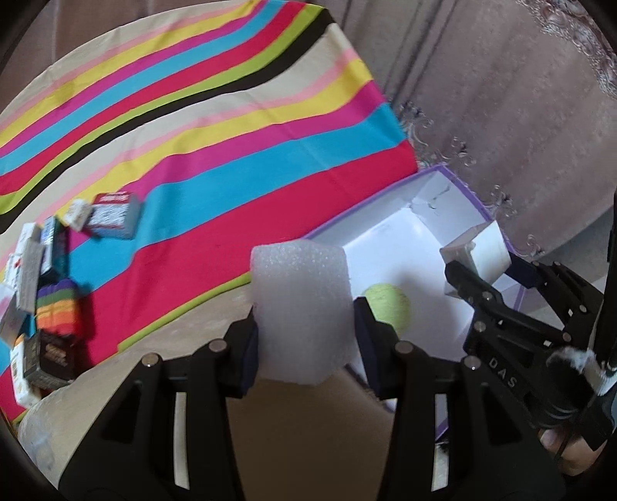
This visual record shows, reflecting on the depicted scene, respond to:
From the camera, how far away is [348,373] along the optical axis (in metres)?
0.158

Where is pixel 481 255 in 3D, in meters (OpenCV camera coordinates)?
(0.117, 0.010, 0.132)

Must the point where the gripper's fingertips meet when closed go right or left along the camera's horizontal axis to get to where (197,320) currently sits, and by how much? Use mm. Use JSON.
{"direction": "left", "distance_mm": 88}

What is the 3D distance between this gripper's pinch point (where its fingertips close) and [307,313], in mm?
37

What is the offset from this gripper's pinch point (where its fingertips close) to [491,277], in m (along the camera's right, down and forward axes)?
(0.128, -0.009, 0.001)

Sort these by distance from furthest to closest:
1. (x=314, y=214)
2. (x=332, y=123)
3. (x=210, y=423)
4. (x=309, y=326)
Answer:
(x=332, y=123), (x=314, y=214), (x=309, y=326), (x=210, y=423)

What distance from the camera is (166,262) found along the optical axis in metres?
0.182

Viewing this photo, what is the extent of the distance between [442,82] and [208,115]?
850 millimetres

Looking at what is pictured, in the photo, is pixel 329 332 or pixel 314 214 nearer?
pixel 329 332

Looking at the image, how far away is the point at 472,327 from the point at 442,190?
31.0 cm

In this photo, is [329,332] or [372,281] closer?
[329,332]

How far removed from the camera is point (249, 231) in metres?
0.216

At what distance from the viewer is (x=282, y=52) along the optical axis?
339 millimetres

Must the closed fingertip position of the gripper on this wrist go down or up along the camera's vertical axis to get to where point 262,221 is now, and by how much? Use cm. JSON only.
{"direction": "up", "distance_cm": 5.4}

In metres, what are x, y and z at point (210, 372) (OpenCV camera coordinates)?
(-0.031, 0.041, 0.060)

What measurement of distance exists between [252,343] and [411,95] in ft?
3.374

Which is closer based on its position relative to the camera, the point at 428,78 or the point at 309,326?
the point at 309,326

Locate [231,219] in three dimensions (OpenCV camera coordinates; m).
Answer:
(-0.077, -0.021, 0.218)

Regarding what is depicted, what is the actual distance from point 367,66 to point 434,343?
0.862 m

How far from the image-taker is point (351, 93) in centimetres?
32.5

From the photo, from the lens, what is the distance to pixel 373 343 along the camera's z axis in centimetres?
8.0

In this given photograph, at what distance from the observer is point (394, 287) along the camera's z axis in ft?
1.053

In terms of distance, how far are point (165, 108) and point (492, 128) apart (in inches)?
38.61

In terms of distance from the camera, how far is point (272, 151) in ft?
0.891

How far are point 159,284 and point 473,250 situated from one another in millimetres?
244

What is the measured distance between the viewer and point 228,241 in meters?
0.207

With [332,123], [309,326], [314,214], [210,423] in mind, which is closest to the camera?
[210,423]
